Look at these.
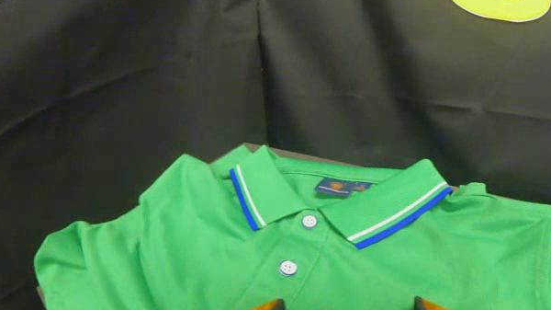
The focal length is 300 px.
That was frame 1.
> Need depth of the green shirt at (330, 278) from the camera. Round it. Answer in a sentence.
The camera sees the green shirt at (330, 278) at a depth of 16 centimetres.
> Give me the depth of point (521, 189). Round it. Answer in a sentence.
The depth of point (521, 189) is 62 centimetres.
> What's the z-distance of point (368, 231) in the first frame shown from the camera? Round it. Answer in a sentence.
Looking through the camera, point (368, 231) in the first frame shown is about 18 centimetres away.
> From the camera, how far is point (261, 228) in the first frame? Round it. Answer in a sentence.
From where the picture was taken, point (261, 228) in the first frame is about 20 centimetres away.
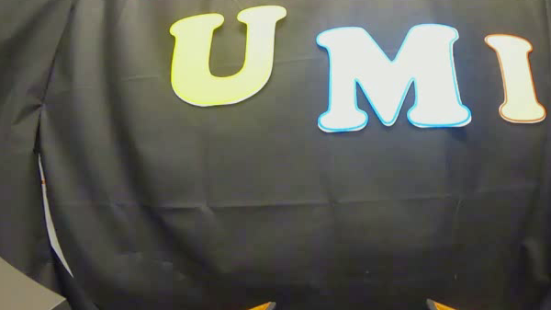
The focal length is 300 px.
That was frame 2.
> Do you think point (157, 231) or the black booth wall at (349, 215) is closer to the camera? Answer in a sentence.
Between point (157, 231) and the black booth wall at (349, 215), the lens is nearest to the black booth wall at (349, 215).
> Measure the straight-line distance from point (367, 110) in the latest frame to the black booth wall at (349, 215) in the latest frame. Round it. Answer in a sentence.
A string stretched from point (367, 110) in the latest frame to the black booth wall at (349, 215) in the latest frame would measure 29 centimetres.
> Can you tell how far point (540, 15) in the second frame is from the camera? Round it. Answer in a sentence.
The distance from the camera to point (540, 15) in the second frame is 59 centimetres.
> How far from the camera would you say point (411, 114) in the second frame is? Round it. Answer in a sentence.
Judging by eye, point (411, 114) in the second frame is 64 centimetres from the camera.
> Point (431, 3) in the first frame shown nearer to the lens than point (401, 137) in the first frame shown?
Yep.
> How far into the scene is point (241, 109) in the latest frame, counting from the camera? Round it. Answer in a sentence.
From where the picture was taken, point (241, 109) in the latest frame is about 76 centimetres away.
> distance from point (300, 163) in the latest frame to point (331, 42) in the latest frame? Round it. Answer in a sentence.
Point (300, 163) in the latest frame and point (331, 42) in the latest frame sit about 36 centimetres from each other.
